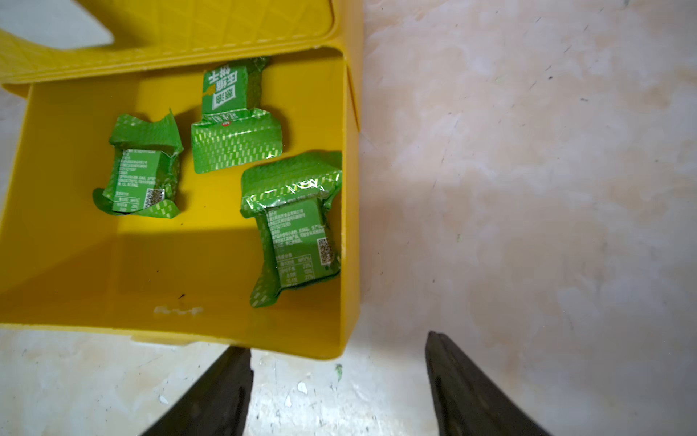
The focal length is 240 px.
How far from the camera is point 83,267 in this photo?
0.163 meters

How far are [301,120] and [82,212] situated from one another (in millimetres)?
158

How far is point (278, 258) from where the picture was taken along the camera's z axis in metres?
0.140

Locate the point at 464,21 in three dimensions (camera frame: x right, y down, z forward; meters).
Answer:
(0.086, -0.121, 0.168)

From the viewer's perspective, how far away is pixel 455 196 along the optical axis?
0.150 meters

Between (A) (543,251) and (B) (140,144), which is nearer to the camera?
(A) (543,251)

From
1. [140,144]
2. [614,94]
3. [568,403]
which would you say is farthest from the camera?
[140,144]

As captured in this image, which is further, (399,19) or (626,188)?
(399,19)

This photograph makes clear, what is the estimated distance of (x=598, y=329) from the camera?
126mm

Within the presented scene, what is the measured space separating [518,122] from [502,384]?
14.0 centimetres

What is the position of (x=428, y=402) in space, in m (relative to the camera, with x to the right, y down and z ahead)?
(0.048, 0.098, 0.133)

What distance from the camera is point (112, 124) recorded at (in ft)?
0.592

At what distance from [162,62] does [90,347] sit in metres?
0.201

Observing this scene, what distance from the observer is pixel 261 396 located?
0.150m

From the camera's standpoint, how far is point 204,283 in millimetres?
168

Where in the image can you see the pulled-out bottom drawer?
(349,245)

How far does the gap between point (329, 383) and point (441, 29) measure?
0.747 ft

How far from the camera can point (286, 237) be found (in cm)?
14.1
